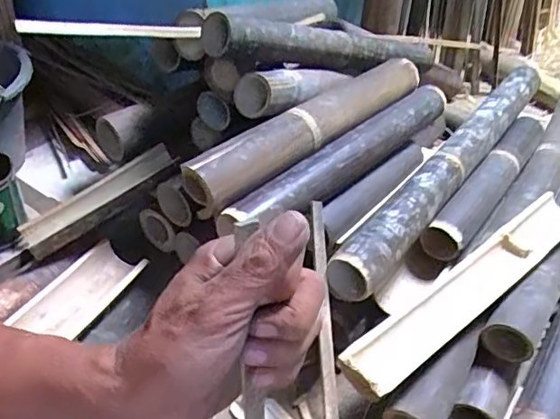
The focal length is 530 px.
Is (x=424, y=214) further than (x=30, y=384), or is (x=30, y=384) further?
(x=424, y=214)

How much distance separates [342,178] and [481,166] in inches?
11.01

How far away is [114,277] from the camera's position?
82.0cm

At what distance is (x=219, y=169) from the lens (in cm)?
60.7

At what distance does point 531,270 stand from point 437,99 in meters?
0.32

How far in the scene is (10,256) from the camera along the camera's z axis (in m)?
0.75

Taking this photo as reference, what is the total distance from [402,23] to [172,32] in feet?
4.15

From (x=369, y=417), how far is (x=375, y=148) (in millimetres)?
372

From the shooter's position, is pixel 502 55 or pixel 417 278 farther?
pixel 502 55

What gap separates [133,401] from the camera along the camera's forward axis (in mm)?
269

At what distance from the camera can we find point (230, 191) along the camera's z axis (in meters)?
0.61

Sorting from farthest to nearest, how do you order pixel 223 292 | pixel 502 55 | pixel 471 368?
pixel 502 55 > pixel 471 368 > pixel 223 292

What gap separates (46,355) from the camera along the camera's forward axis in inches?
11.63

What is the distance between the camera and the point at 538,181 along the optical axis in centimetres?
89.6

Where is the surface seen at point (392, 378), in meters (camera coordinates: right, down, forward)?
(0.139, 0.209, 0.652)

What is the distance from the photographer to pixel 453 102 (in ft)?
4.46

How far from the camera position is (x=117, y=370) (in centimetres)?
27.4

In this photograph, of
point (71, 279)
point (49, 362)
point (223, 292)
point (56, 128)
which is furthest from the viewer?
point (56, 128)

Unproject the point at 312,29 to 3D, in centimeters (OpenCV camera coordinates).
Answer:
(4.9, -27.8, 81.6)

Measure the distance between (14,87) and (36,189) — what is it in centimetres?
16.9

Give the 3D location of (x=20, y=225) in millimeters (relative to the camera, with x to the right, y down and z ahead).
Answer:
(-372, 23, 758)

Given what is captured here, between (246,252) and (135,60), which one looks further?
(135,60)

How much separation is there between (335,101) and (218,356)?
1.829ft
